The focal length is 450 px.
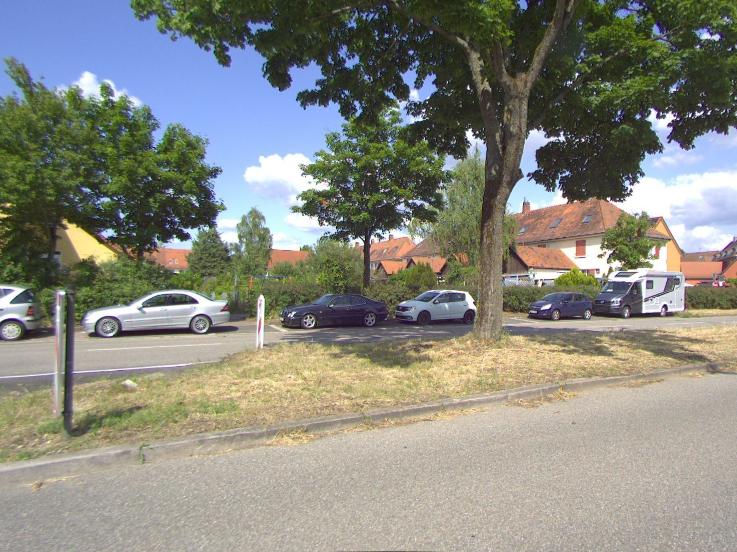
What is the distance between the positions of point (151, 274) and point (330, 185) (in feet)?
28.4

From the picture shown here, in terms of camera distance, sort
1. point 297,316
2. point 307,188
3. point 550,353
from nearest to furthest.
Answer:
point 550,353, point 297,316, point 307,188

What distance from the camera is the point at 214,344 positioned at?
35.5 feet

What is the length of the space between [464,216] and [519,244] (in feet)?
26.0

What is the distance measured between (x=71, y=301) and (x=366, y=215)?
476 inches

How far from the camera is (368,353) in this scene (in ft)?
25.8

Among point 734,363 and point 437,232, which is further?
point 437,232

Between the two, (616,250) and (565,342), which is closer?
(565,342)

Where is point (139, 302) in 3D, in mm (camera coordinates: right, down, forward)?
(-7415, 849, 15188)

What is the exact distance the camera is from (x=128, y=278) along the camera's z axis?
1728 centimetres

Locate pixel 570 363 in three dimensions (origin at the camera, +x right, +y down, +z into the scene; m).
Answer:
(3.20, 1.33, 7.02)

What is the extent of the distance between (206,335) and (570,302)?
19235 millimetres

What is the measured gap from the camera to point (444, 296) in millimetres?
21188

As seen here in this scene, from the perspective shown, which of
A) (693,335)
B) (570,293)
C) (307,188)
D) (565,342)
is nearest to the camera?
(565,342)

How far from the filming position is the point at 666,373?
23.4 ft

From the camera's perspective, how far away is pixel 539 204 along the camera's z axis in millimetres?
52526

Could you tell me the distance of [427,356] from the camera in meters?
7.65

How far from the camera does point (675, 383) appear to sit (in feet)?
21.3

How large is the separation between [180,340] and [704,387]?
37.7 ft

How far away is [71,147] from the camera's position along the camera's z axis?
53.7ft

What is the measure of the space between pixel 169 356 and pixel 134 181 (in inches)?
405

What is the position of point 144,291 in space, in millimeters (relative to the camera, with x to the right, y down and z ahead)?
(-7394, 502, 15447)

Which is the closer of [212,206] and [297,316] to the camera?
[297,316]
